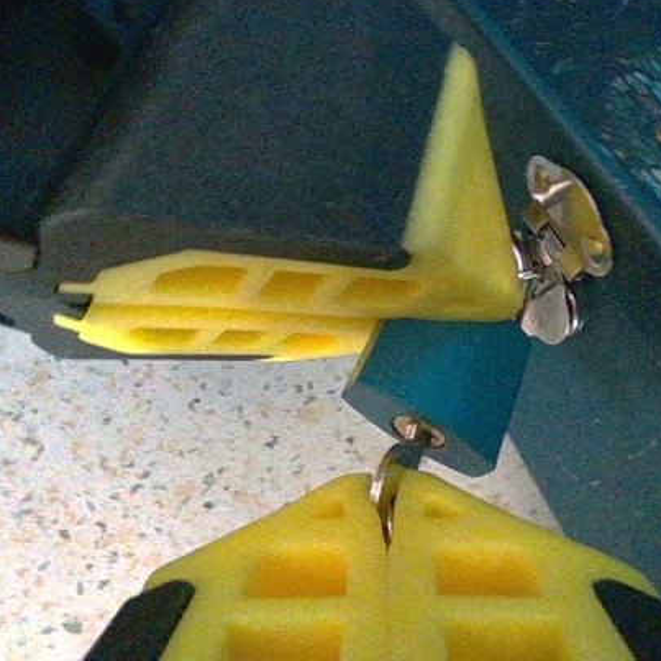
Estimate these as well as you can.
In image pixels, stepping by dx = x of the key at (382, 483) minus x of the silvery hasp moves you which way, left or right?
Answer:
left
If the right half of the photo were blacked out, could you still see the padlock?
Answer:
no
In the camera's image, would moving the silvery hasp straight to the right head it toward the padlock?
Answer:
no
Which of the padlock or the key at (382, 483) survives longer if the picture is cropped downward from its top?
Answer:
the key
